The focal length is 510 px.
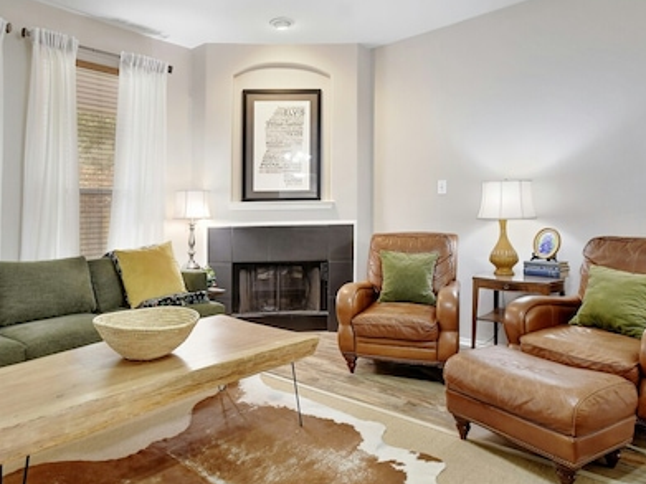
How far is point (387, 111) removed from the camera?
4.78 m

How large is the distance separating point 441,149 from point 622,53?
1452mm

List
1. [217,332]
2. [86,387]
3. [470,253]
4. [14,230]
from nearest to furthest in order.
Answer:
[86,387] → [217,332] → [14,230] → [470,253]

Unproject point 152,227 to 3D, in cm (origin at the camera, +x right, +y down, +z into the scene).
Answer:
(-149, -14, 437)

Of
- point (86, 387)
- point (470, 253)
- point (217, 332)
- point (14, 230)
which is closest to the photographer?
point (86, 387)

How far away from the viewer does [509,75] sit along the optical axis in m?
4.02

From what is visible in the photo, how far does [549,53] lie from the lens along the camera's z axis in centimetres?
381

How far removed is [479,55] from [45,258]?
3.73 metres

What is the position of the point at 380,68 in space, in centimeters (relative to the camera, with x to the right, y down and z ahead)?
(54, -166, 479)

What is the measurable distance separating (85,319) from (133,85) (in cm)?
207

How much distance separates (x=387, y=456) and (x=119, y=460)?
1.18 meters

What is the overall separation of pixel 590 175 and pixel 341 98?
214 centimetres

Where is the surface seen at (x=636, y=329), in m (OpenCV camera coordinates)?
(1.60, 0.44, 2.78)

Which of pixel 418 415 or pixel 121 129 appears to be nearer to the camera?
pixel 418 415

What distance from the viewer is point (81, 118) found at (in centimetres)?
389

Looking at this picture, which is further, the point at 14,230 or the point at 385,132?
the point at 385,132

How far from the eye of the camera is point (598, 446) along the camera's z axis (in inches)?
85.6

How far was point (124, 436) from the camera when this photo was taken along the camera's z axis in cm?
250

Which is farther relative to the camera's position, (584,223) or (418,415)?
(584,223)

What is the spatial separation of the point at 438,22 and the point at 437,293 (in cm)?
226

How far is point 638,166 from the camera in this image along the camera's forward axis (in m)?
3.48

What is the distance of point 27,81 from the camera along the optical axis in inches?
136

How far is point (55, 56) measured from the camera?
11.7 ft
